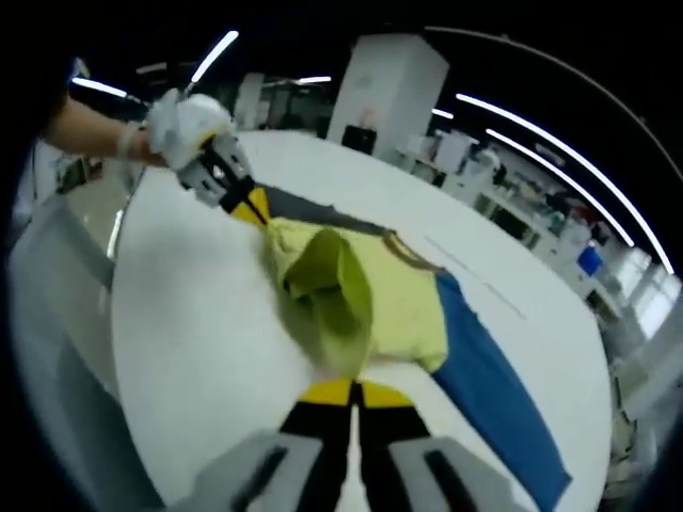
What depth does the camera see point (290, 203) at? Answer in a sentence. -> It's 0.440 m away.
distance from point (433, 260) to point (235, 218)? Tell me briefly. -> Somewhere around 0.349 m.
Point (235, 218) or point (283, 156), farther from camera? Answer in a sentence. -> Point (283, 156), it's more distant.
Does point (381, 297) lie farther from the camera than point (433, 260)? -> no
